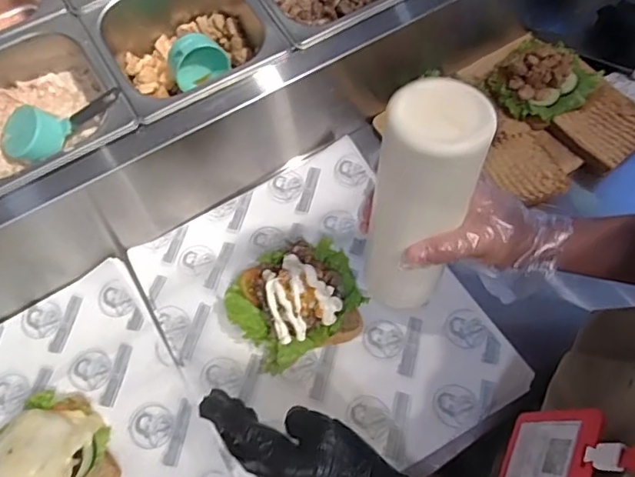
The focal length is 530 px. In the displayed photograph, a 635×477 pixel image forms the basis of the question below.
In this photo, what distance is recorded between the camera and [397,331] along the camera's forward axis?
561 mm

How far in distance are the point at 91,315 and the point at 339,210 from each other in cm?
30.4

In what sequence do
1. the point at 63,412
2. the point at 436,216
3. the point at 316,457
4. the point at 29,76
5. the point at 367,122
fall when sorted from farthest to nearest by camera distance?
the point at 367,122 → the point at 29,76 → the point at 63,412 → the point at 316,457 → the point at 436,216

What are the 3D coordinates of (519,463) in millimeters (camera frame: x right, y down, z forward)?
(161, 180, 420)

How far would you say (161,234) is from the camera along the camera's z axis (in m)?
0.62

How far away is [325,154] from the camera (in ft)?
2.16

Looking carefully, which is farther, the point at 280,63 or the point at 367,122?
the point at 367,122

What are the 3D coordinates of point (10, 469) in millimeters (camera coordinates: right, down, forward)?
(-270, 203, 462)

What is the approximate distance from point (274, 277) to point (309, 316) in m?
0.05

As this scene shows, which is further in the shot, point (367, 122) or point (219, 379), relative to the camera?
point (367, 122)

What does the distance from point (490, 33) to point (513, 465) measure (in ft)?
1.96

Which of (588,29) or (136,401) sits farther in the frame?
(588,29)

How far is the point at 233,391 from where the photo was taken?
0.54 m

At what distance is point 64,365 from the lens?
0.56 metres

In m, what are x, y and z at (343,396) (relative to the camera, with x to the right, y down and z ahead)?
(0.026, 0.160, 0.531)

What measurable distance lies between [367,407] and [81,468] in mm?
274

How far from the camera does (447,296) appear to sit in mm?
570

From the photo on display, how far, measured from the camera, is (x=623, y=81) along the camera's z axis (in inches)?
27.64

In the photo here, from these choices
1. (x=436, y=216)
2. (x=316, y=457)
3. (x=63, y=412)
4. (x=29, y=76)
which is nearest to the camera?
(x=436, y=216)

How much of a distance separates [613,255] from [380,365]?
0.24m

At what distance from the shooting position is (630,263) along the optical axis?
41.3 centimetres

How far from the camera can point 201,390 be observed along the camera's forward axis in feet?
1.76

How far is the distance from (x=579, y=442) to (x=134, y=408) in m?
0.41
